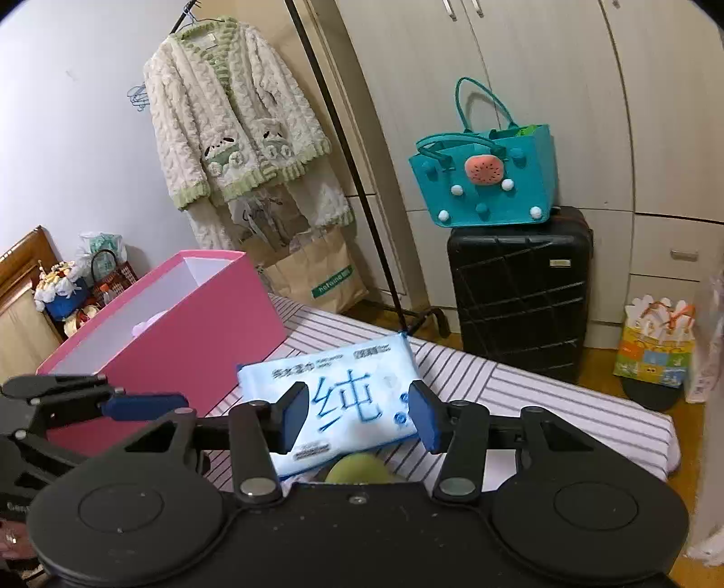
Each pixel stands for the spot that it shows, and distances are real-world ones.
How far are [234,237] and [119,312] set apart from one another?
73.7 cm

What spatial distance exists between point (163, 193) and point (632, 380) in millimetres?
1990

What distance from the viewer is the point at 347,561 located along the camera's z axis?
0.129ft

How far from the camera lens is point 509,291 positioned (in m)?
0.739

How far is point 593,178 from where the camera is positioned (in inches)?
25.24

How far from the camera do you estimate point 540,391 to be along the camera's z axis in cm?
21.4

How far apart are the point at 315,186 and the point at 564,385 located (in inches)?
45.28

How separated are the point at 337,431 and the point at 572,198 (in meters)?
0.854

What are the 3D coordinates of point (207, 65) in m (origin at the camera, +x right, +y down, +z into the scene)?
(-0.466, -0.771, 0.758)

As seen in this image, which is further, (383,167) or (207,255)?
(383,167)

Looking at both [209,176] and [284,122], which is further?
[284,122]

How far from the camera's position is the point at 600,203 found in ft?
2.182

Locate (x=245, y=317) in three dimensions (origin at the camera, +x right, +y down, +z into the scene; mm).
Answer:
(-112, 4, 327)

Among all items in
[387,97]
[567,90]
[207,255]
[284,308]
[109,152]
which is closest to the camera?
[207,255]

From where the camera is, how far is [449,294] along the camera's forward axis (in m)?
1.141

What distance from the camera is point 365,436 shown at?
19.1cm

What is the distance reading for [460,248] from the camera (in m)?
0.751

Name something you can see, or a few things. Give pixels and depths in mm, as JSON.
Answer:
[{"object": "pink box", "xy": [181, 326], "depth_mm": 275}, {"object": "green ball", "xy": [358, 468], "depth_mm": 176}, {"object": "wipes packet", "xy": [335, 398], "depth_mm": 202}]
